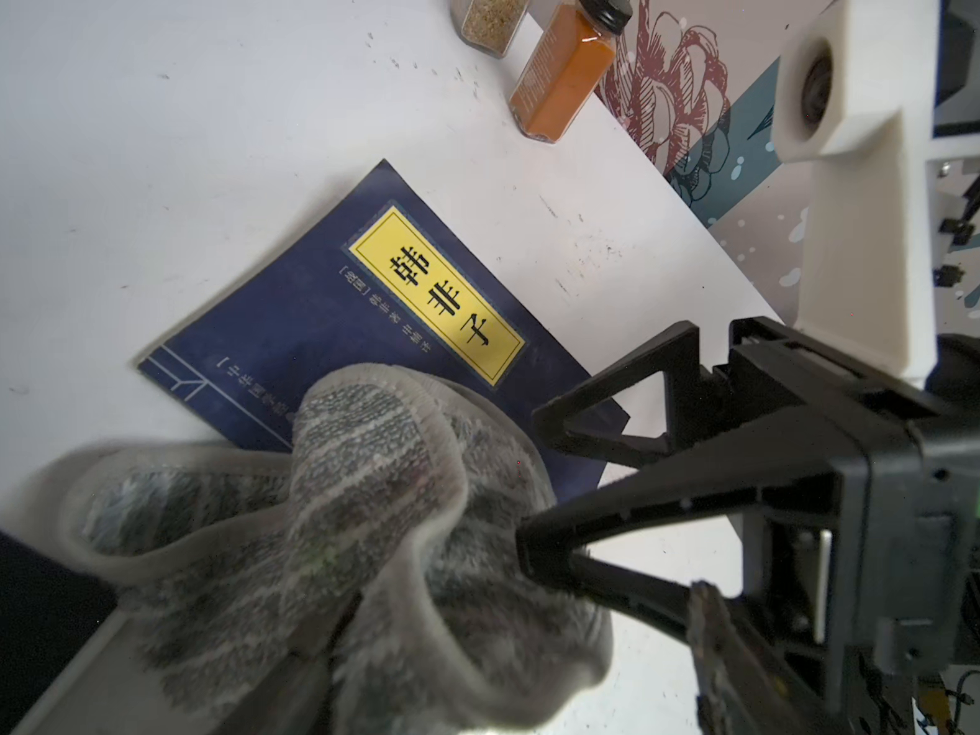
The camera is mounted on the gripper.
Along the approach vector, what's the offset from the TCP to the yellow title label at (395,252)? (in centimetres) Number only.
14.2
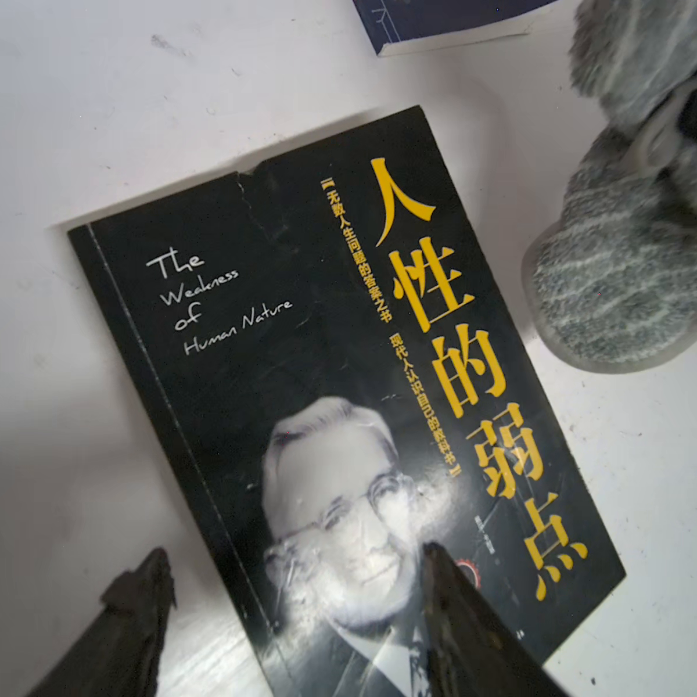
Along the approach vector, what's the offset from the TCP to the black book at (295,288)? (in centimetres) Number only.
7.9
